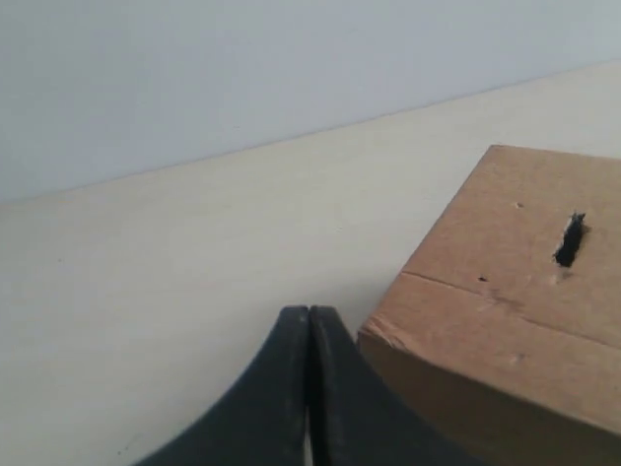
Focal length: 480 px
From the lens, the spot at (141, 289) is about 45.2cm away.
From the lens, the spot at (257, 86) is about 61.7cm away.
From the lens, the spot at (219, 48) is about 58.2cm away.
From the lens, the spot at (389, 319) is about 21.2cm away.
